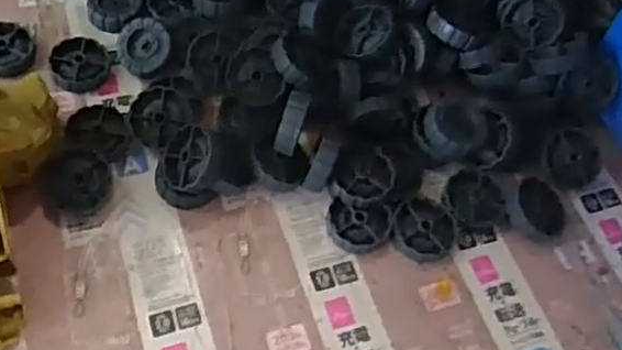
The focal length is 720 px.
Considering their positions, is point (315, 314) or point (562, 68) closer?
point (315, 314)

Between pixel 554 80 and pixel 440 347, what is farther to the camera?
pixel 554 80

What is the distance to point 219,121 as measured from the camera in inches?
18.31

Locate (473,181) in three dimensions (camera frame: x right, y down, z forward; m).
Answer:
(0.103, 0.003, 0.465)

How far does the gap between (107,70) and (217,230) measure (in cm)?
13.1

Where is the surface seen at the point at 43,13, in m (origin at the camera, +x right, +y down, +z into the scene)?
(-0.188, -0.113, 0.492)

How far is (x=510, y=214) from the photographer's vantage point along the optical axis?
1.481ft

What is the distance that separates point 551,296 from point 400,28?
191 millimetres

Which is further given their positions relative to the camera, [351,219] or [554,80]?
[554,80]

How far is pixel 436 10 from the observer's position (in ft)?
1.57

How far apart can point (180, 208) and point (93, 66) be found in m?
0.12

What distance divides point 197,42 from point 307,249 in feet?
0.51

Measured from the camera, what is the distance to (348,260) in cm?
43.5

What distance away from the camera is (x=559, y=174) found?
47.7 centimetres

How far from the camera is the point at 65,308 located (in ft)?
1.29

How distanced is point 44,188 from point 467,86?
0.28m

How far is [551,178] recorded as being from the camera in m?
0.48

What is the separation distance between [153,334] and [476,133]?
228 mm

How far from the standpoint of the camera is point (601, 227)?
473 mm

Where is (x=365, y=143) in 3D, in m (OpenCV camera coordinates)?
(0.033, -0.020, 0.449)

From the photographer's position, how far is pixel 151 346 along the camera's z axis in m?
0.39
